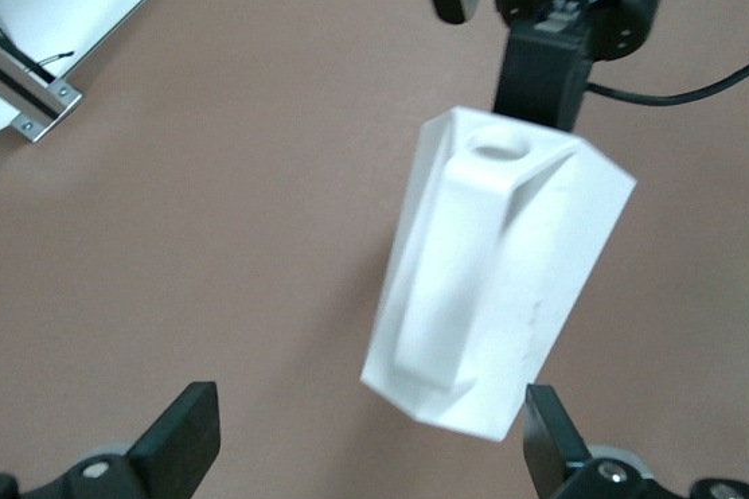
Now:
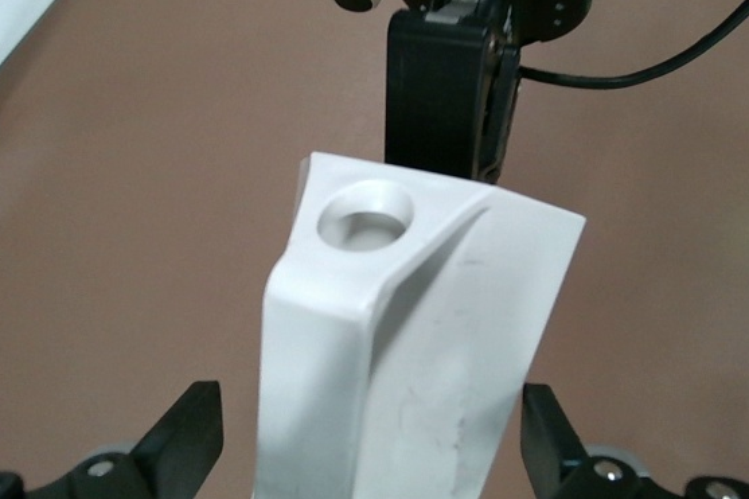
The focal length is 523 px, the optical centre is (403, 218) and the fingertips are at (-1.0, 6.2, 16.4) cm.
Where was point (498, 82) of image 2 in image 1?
[574, 83]
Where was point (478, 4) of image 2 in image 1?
[569, 22]
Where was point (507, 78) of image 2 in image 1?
[580, 83]
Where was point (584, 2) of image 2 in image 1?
[645, 30]
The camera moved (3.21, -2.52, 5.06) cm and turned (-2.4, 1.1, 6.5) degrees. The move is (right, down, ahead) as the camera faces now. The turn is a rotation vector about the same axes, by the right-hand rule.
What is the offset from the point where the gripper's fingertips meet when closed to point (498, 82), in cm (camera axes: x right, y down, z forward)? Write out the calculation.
In image 1: (574, 83)
Lens distortion: small
Corrected for the turn = (574, 83) rotated by (2.4, -1.1, -6.5) degrees = (547, 42)
Shift in x = 547 - 498 = 49 px
Pixels from centre = 547 - 403 = 144 px
Depth = (focal length × move right - pixels from centre × move ahead) / shift = (523 × 3.21 - 144 × 5.06) / 49 = (1678.83 - 728.64) / 49 = 950.19 / 49 = 19.4 cm
Right of the camera = (x - centre x) × depth / focal length = (498 - 403) × 19.4 / 523 = 3.5 cm
Down from the camera = (y - centre y) × depth / focal length = (82 - 218) × 19.4 / 523 = -5.0 cm
From the fingertips = (right, down, depth) - fingertips = (3.5, -5.0, 19.4) - (-1.0, 6.2, 16.4) = (4.5, -11.2, 3.0) cm
Between the fingers? no
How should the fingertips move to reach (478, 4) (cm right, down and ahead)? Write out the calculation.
In image 1: (569, 22)
Lens distortion: small
Corrected for the turn = (569, 22) rotated by (2.4, -1.1, -6.5) degrees = (536, -20)
Shift in x = 536 - 478 = 58 px
Pixels from centre = 536 - 403 = 133 px
Depth = (focal length × move right - pixels from centre × move ahead) / shift = (523 × 3.21 - 133 × 5.06) / 58 = (1678.83 - 672.98) / 58 = 1005.85 / 58 = 17.3 cm
Right of the camera = (x - centre x) × depth / focal length = (478 - 403) × 17.3 / 523 = 2.5 cm
Down from the camera = (y - centre y) × depth / focal length = (4 - 218) × 17.3 / 523 = -7.1 cm
From the fingertips = (right, down, depth) - fingertips = (2.5, -7.1, 17.3) - (-1.0, 6.2, 16.4) = (3.5, -13.3, 0.9) cm
Between the fingers? no
